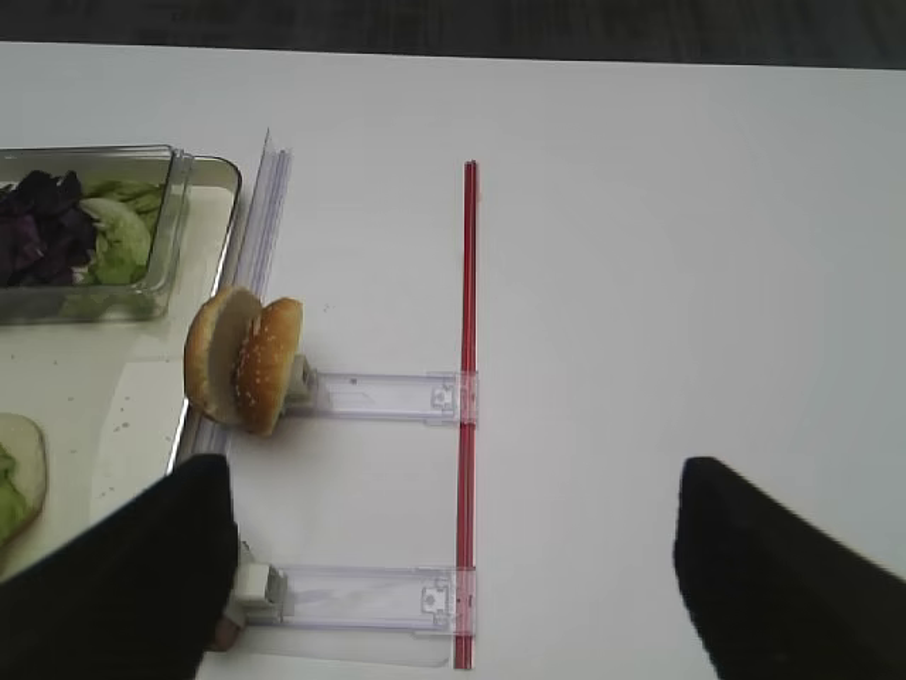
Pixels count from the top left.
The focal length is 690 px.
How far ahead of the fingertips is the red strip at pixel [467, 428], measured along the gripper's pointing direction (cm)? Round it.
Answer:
It's 31 cm.
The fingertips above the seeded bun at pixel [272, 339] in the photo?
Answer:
No.
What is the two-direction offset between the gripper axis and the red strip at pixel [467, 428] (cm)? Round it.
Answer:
It's 1 cm right and 17 cm down.
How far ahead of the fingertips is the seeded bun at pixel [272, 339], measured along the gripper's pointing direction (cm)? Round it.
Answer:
It's 28 cm.
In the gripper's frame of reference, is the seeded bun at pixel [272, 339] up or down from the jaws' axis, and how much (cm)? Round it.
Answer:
You'd move 9 cm down.
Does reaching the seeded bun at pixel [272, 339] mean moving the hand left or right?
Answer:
Left, I think.
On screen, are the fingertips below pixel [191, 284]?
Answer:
Yes.
